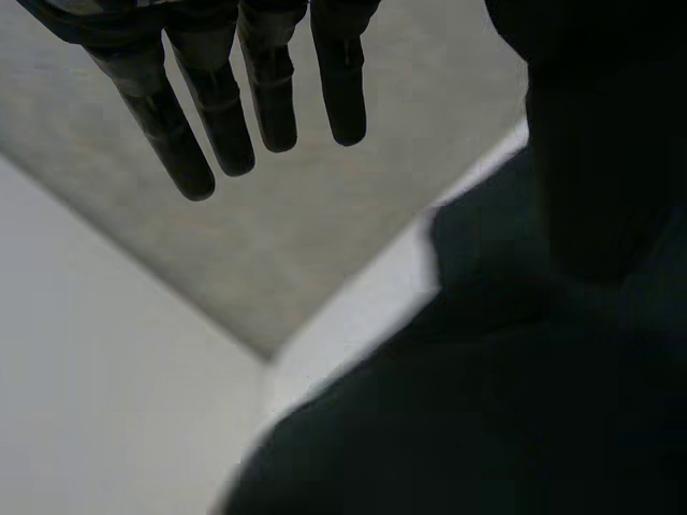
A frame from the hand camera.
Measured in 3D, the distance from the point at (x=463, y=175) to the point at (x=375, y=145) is 0.129 meters.
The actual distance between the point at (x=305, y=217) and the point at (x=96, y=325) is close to 0.288 meters.
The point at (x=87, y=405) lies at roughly 0.419 meters from the camera.
